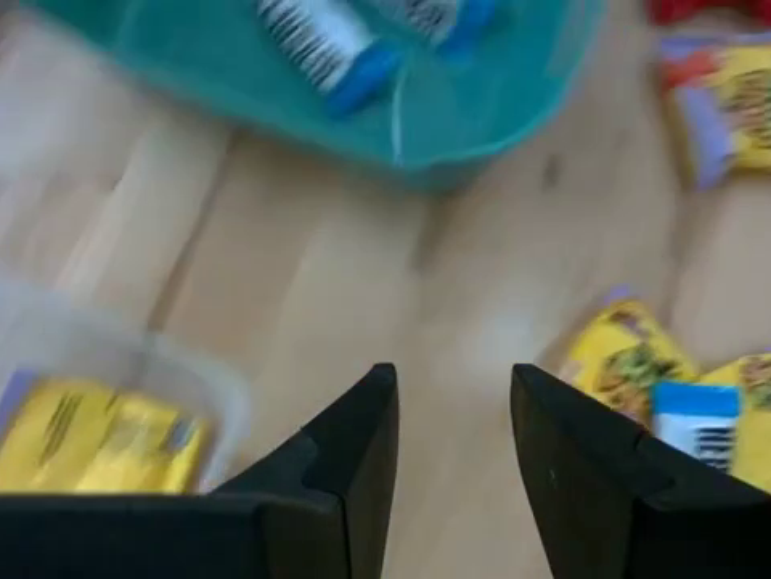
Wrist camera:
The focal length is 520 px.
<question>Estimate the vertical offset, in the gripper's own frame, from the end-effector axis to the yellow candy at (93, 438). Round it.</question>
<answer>Down 0.06 m.</answer>
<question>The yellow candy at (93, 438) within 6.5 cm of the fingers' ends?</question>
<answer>no</answer>
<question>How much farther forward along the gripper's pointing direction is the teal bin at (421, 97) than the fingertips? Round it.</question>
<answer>Approximately 0.16 m.</answer>
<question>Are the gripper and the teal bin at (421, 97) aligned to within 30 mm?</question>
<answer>no</answer>
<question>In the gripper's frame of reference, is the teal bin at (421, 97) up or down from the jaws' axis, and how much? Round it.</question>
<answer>Up 0.06 m.</answer>
